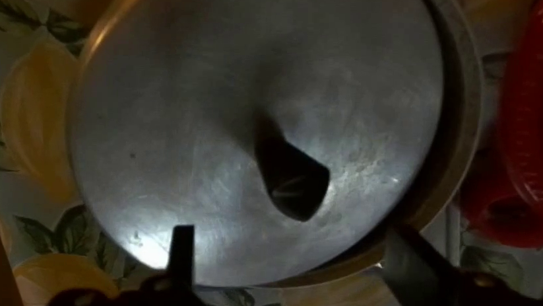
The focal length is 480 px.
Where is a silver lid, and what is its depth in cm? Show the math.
Position in the image: (204, 114)
Endpoints: (67, 118), (474, 118)
Apparent size = 474 - 67 = 407 px
Physical size ≈ 16.1 cm
Depth = focal length * physical size / apparent size = 480 * 16.1 / 407 = 19.0 cm
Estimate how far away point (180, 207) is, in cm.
19.6
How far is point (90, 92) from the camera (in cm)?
16.9
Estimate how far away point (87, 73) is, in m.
0.166
